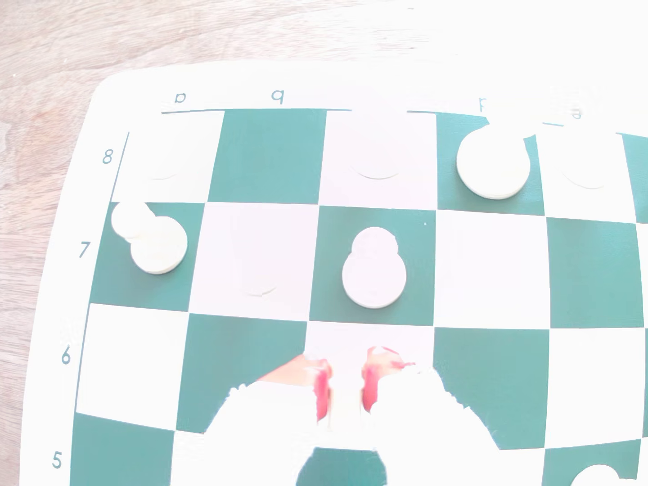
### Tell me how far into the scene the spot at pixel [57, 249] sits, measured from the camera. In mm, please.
180

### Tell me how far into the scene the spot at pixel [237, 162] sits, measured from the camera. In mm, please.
186

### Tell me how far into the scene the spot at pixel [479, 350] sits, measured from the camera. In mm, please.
157

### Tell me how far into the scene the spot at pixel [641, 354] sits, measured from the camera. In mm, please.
150

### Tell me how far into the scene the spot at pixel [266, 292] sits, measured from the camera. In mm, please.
169

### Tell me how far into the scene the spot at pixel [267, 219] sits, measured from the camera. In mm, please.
177

